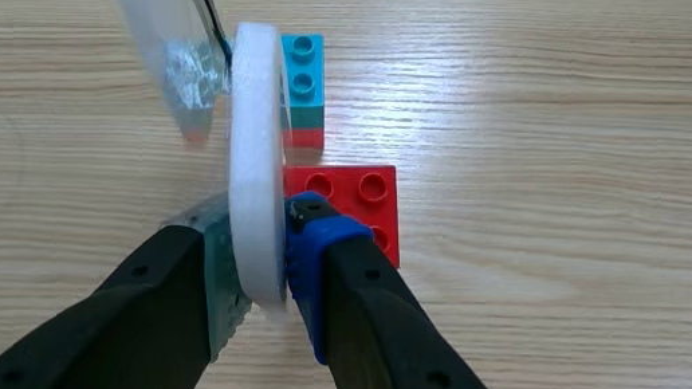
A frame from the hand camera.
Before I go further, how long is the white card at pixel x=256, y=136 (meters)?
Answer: That's around 0.055 meters.
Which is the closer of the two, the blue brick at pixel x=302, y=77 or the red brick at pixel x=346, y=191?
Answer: The red brick is the nearer one.
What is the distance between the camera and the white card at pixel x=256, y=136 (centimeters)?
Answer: 9.5 centimeters.
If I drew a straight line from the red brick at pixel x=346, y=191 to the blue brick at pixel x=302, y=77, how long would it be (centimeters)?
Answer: Approximately 6.3 centimeters.
